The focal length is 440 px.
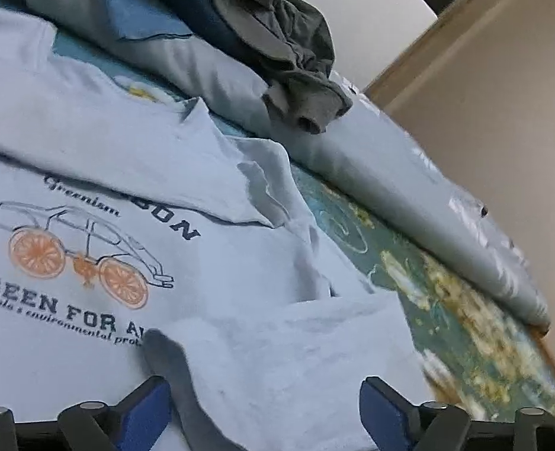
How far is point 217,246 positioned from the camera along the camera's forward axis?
0.832 ft

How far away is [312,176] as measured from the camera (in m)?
0.513

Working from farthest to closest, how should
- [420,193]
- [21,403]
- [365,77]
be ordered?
[365,77] → [420,193] → [21,403]

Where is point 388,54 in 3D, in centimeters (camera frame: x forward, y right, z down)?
(191.7, 51.1, -80.5)

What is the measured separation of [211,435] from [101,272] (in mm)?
85

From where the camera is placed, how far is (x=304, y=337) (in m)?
0.238

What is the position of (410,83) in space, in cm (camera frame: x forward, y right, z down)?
(355.1, 113.3, -123.4)

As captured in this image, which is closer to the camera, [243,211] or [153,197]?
[153,197]

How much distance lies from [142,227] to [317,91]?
0.293m

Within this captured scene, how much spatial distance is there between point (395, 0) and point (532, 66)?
1.566m

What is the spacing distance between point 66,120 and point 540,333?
1.227 m

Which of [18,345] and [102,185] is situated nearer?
[18,345]

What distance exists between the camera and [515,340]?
2.406ft

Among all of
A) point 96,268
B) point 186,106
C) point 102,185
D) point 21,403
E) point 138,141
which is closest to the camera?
point 21,403

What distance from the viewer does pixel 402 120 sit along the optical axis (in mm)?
3470

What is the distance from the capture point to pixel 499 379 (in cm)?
49.5

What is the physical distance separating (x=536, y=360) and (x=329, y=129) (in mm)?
651

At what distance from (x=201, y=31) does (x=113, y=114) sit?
19.2 centimetres

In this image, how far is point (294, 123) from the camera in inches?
17.88

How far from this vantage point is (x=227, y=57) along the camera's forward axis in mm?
454

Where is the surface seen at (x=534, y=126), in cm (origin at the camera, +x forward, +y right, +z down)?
(245.7, 164.1, -67.8)

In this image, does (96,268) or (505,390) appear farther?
(505,390)

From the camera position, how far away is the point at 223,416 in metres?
0.154
